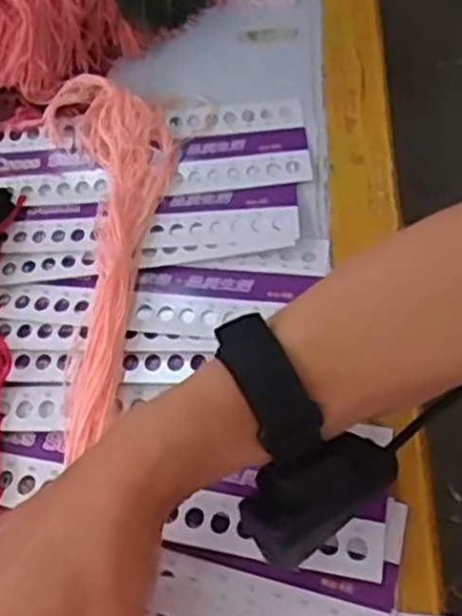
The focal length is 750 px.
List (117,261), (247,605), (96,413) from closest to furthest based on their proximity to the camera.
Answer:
(247,605)
(96,413)
(117,261)

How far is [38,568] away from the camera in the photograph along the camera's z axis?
0.960ft

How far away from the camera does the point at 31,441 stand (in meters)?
0.418

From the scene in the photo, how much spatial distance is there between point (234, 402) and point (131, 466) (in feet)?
0.160

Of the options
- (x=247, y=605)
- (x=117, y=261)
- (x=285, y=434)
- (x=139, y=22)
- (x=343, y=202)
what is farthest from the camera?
(x=139, y=22)

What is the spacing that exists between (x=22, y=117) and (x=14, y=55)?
4.5 centimetres

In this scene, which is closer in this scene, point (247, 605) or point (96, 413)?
point (247, 605)

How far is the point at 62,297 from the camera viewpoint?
470 millimetres

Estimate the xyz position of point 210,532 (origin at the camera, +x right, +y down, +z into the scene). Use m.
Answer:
(-0.011, 0.113, 0.379)

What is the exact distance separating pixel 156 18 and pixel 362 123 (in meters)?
0.194

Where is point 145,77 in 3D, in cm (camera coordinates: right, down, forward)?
(-7.1, -18.8, 60.9)

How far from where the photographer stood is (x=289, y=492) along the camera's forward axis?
0.324 meters

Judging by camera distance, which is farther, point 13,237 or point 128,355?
point 13,237

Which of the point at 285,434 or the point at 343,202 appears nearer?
the point at 285,434

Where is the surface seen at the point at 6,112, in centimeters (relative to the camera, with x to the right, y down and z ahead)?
(-17.4, -15.1, 56.4)

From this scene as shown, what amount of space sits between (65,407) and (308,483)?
161 mm

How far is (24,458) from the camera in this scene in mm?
411

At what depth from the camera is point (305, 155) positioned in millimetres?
530

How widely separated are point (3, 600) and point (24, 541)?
0.083 ft

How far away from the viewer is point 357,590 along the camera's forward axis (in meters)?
0.365

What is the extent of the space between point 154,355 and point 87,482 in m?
0.155

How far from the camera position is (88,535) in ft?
0.960

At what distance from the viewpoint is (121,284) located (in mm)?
462
